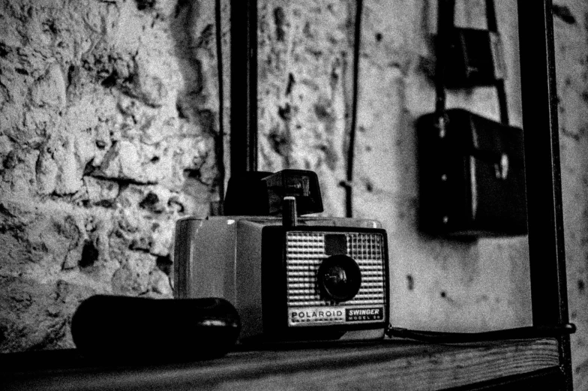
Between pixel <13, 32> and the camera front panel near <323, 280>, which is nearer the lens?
Should be the camera front panel near <323, 280>.
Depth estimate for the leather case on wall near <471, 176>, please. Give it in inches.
Depth: 45.7in.
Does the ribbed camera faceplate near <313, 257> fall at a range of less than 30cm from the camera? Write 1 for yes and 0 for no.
0
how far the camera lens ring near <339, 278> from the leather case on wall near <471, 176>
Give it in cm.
Roughly 50.5cm.
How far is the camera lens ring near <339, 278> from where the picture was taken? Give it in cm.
Estimated at 69.8cm.
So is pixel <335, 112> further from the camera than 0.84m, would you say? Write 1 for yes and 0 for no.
1
